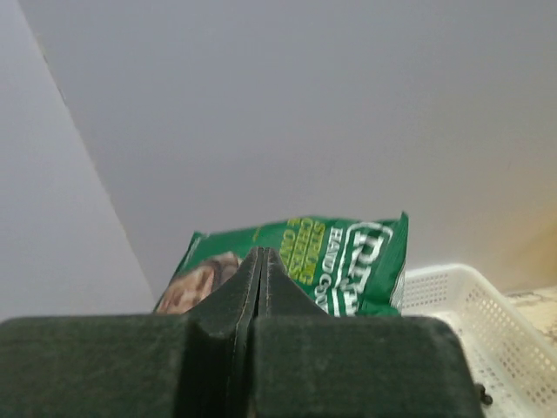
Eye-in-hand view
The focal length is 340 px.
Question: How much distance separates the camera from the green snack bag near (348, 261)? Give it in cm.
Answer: 30.5

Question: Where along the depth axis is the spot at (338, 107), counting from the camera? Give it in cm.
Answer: 48.2

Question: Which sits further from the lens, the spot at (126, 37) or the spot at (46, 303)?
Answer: spot at (126, 37)

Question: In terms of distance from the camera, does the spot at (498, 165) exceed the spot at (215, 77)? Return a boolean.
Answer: True

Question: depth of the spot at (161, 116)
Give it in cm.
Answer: 45.7

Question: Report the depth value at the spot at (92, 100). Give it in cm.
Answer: 43.4

